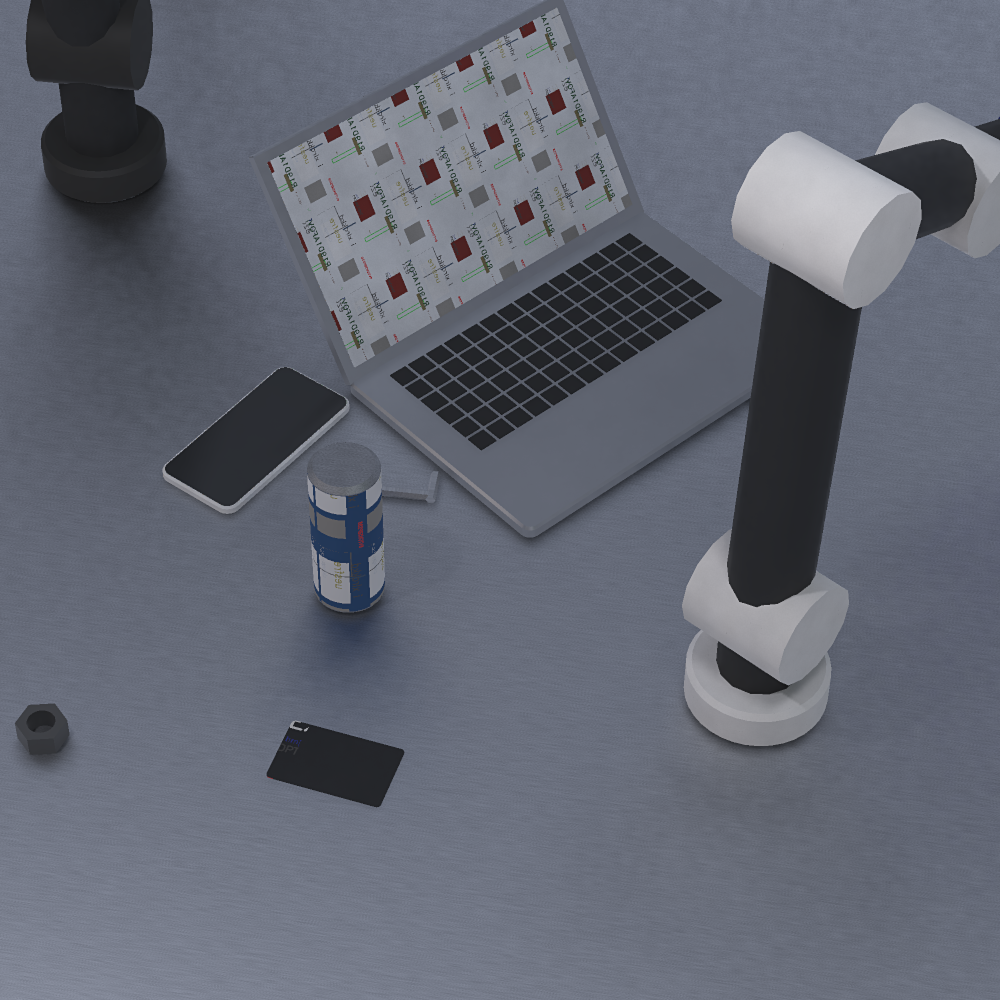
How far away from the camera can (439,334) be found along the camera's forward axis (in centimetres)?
227.6

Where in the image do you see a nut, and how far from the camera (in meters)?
(38,719), 2.002 meters

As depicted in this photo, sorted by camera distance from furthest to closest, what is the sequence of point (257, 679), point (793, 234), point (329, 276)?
point (329, 276), point (257, 679), point (793, 234)

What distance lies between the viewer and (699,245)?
2371 millimetres

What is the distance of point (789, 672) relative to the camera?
6.374ft

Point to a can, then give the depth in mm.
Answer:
(346, 526), 2011 mm

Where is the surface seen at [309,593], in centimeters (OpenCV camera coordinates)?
(-14.2, 7.0, 209.7)

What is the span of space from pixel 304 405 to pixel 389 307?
4.21 inches

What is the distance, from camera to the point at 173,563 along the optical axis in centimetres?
211.7

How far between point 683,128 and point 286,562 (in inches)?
24.12

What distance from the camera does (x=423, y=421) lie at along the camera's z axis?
7.240 feet

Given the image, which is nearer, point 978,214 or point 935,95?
point 978,214

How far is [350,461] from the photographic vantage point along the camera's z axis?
2005 mm

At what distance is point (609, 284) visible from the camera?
2.319m

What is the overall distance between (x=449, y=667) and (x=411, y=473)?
0.200m

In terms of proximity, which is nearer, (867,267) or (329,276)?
(867,267)

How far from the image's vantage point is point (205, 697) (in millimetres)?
2027

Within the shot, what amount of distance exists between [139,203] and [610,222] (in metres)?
0.404

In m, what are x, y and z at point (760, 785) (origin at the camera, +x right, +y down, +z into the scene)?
(0.184, 0.201, 1.976)
